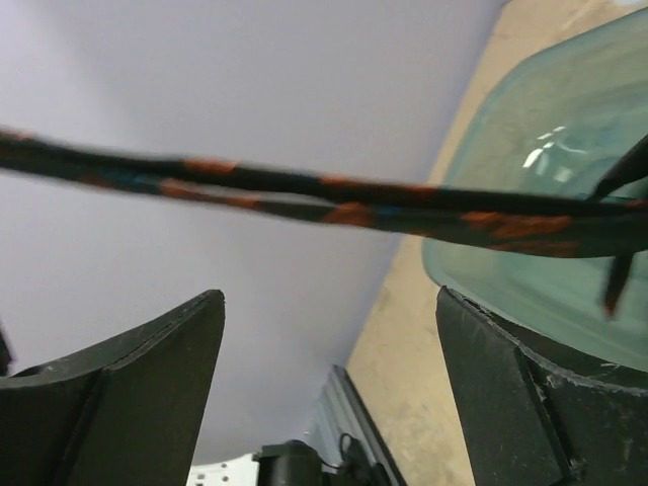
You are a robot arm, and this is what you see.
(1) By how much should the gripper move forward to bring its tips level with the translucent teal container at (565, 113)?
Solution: 29.7 centimetres.
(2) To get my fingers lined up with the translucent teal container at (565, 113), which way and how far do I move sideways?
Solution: 24.9 centimetres right.
